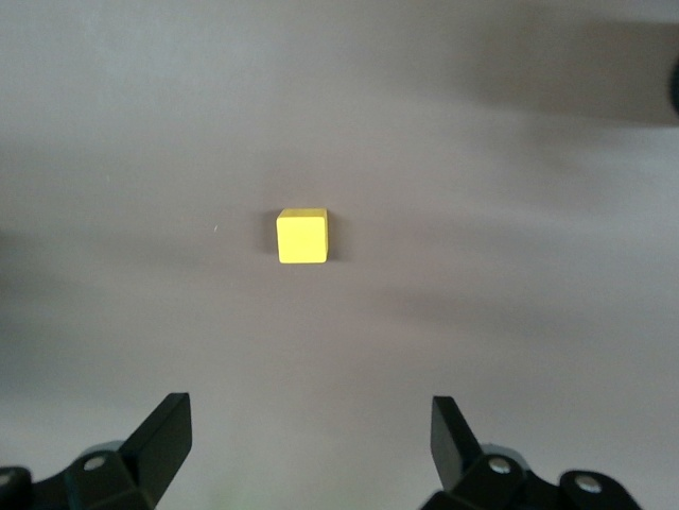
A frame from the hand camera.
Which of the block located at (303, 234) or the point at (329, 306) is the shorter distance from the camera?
block located at (303, 234)
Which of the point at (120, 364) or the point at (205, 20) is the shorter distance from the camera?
point at (205, 20)
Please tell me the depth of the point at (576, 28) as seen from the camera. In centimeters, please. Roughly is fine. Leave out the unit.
40
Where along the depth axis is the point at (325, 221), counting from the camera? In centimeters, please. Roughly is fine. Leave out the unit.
43
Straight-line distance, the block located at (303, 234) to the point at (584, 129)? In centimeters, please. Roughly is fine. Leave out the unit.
32
